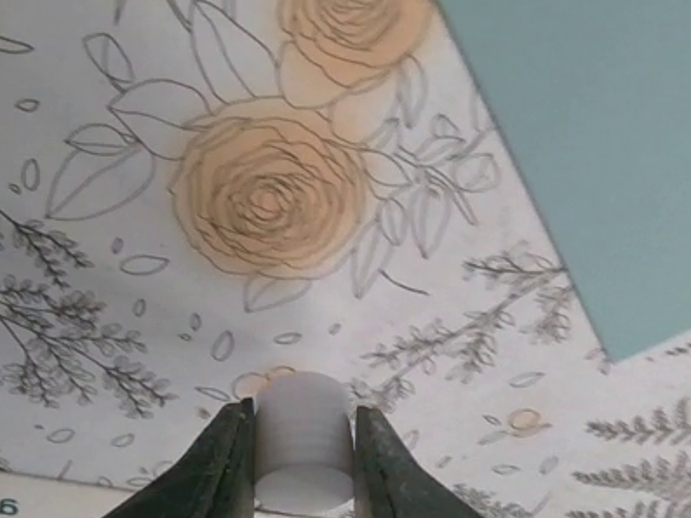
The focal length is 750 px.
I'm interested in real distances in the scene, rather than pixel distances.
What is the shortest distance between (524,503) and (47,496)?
0.439 feet

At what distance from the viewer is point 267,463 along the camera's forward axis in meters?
0.13

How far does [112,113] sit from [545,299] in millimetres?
103

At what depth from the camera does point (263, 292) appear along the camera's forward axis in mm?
165

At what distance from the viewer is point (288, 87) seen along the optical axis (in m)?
0.14

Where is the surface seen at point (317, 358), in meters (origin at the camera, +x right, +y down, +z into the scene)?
(-0.007, 0.024, 0.177)

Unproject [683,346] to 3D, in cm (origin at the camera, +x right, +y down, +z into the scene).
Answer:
(8.4, 2.2, 18.7)

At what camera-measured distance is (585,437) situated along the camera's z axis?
0.20 metres

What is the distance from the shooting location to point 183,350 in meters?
0.17

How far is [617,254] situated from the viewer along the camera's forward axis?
169mm

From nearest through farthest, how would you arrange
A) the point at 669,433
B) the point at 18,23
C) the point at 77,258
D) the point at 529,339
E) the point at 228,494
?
the point at 228,494
the point at 18,23
the point at 77,258
the point at 529,339
the point at 669,433

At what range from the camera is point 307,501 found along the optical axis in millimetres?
136

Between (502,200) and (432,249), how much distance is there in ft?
0.06

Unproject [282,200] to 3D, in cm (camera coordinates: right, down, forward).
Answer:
(-1.3, -1.1, 15.3)

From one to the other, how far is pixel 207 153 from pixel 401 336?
2.47 inches

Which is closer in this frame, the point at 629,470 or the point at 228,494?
the point at 228,494

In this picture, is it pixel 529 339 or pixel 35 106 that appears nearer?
pixel 35 106

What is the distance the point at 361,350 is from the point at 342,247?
0.03m

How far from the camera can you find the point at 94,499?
0.638 feet

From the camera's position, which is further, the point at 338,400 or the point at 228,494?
the point at 338,400

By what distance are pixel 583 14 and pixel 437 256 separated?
0.180 feet

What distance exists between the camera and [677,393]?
0.20m

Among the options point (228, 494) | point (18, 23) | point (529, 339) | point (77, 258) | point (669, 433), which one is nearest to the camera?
point (228, 494)
